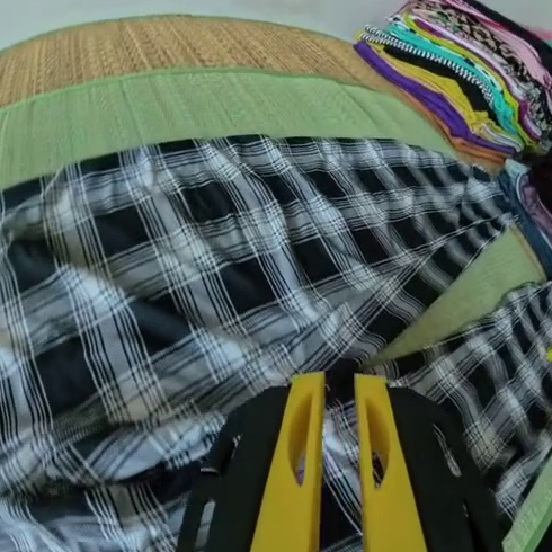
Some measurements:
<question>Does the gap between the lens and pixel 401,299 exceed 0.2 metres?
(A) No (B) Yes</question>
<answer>(B) Yes</answer>
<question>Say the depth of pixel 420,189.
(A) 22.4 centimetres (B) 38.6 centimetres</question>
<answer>(B) 38.6 centimetres</answer>
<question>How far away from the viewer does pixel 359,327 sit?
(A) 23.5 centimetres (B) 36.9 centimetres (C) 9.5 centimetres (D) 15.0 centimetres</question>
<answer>(A) 23.5 centimetres</answer>
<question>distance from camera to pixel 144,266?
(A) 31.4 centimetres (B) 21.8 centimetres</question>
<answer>(B) 21.8 centimetres</answer>
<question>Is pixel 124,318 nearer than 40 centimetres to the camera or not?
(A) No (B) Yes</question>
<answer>(B) Yes</answer>
